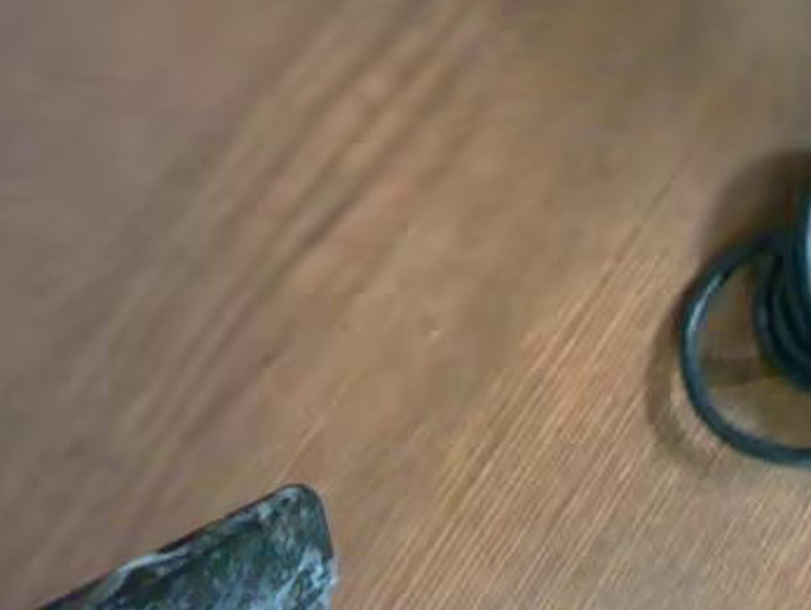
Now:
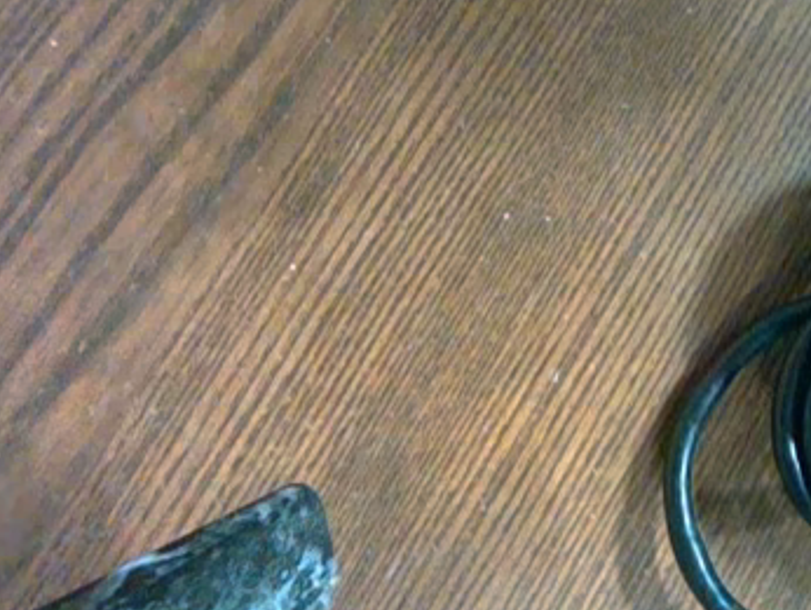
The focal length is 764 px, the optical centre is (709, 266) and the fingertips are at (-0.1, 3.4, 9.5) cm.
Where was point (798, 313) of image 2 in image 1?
[772, 234]
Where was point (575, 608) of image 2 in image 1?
[613, 429]
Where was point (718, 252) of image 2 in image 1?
[722, 193]
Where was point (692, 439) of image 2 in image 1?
[699, 311]
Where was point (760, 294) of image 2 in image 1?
[749, 223]
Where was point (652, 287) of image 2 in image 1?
[676, 214]
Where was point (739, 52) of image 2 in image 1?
[740, 64]
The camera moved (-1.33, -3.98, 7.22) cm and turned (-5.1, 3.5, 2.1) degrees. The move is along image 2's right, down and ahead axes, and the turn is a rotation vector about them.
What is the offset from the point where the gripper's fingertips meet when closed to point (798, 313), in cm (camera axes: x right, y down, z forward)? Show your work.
Match in image 1: (772, 234)
Lens distortion: small
With the camera's turn undone = (772, 234) rotated by (5.1, -3.5, -2.1) degrees = (723, 164)
Shift in y = 164 - 313 = -149 px
Pixels from centre = 164 - 266 = -102 px
Depth = (focal length · move down - pixels from centre · move ahead) / shift = (764 · (-3.98) - (-102) · 7.22) / (-149) = (-3040.72 - (-736.44)) / (-149) = -2304.28 / (-149) = 15.5 cm
Right of the camera = (x - centre x) · depth / focal length = (798 - 709) · 15.5 / 764 = 1.8 cm
Down from the camera = (y - centre y) · depth / focal length = (313 - 266) · 15.5 / 764 = 1.0 cm
Offset = (right, down, depth) - fingertips = (1.8, 1.0, 15.5) - (-0.1, 3.4, 9.5) = (1.9, -2.4, 6.0) cm
Would closing now pinch that exact spot? no
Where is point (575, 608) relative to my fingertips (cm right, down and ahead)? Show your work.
Match in image 1: (613, 429)
Lens distortion: small
With the camera's turn undone = (613, 429) rotated by (5.1, -3.5, -2.1) degrees = (572, 364)
Shift in y = 364 - 608 = -244 px
Pixels from centre = 364 - 266 = 98 px
Depth = (focal length · move down - pixels from centre · move ahead) / shift = (764 · (-3.98) - 98 · 7.22) / (-244) = (-3040.72 - 707.56) / (-244) = -3748.28 / (-244) = 15.4 cm
Right of the camera = (x - centre x) · depth / focal length = (575 - 709) · 15.4 / 764 = -2.7 cm
Down from the camera = (y - centre y) · depth / focal length = (608 - 266) · 15.4 / 764 = 6.9 cm
Offset = (right, down, depth) - fingertips = (-2.7, 6.9, 15.4) - (-0.1, 3.4, 9.5) = (-2.6, 3.5, 5.9) cm
Would closing now pinch that exact spot? no
